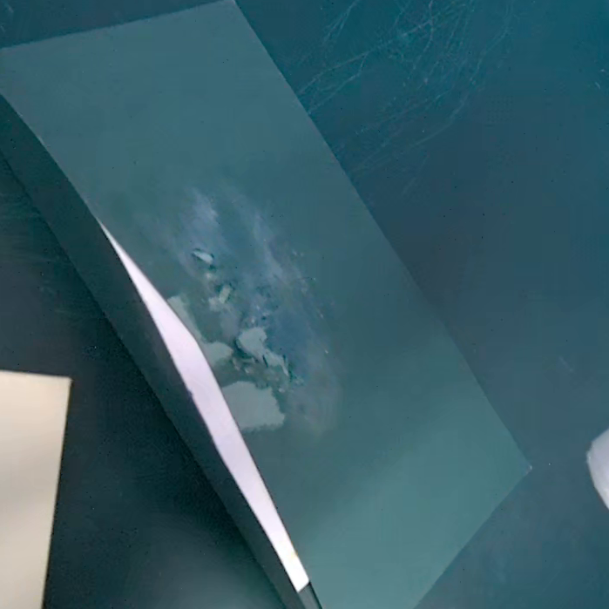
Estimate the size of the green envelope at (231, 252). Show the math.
True size ≈ 21.6 cm
Edges: (93, 30), (435, 579)
Apparent size = √((435 - 93)² + (579 - 30)²) = 647 px
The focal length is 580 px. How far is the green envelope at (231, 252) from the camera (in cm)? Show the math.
Distance from the camera = focal length · true size / apparent size = 580 · 21.6 / 647 = 19.4 cm
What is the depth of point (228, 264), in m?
0.202
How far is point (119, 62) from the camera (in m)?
0.206
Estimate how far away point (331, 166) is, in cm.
23.7
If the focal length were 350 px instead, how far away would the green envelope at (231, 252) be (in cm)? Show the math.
Distance from the camera = focal length · true size / apparent size = 350 · 21.6 / 647 = 11.7 cm
